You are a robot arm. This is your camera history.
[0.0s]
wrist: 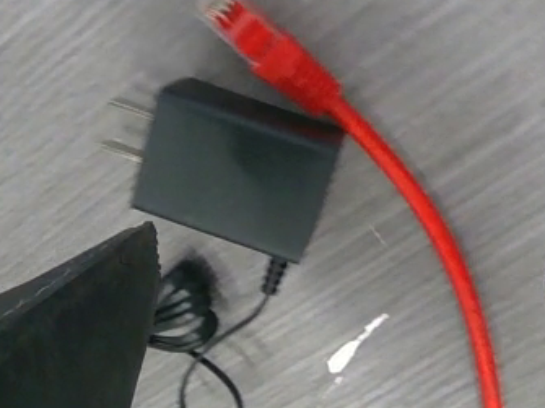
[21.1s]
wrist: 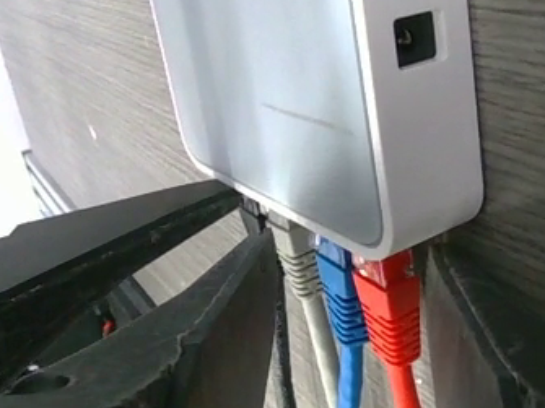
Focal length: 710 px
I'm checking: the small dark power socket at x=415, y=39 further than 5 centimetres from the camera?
yes
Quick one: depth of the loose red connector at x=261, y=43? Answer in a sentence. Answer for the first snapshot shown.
The distance from the camera to the loose red connector at x=261, y=43 is 18.5 centimetres.
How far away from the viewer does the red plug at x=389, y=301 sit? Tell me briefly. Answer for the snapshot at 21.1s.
The red plug at x=389, y=301 sits 14.7 centimetres from the camera.
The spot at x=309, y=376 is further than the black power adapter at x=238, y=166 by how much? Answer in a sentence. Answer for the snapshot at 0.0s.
The front-to-back separation from the black power adapter at x=238, y=166 back to the spot at x=309, y=376 is 4.0 centimetres.
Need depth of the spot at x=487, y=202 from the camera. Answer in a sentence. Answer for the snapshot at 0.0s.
The distance from the camera to the spot at x=487, y=202 is 19.7 centimetres.
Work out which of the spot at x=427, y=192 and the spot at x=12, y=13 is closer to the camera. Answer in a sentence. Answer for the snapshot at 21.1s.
Comparing the spot at x=427, y=192 and the spot at x=12, y=13, the smaller distance from the camera belongs to the spot at x=427, y=192.
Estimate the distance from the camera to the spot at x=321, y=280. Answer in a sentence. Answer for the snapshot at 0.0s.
The camera is separated from the spot at x=321, y=280 by 21.5 centimetres.
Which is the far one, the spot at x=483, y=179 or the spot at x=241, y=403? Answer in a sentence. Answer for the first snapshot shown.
Of the two, the spot at x=483, y=179 and the spot at x=241, y=403, the farther is the spot at x=241, y=403.
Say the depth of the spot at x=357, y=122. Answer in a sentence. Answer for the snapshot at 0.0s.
The camera is separated from the spot at x=357, y=122 by 19.4 centimetres.
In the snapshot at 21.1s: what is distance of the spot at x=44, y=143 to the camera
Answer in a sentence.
From the lens, the spot at x=44, y=143 is about 64.4 centimetres away.
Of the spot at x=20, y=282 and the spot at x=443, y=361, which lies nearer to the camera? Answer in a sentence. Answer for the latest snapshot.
Between the spot at x=443, y=361 and the spot at x=20, y=282, the nearer to the camera turns out to be the spot at x=443, y=361.
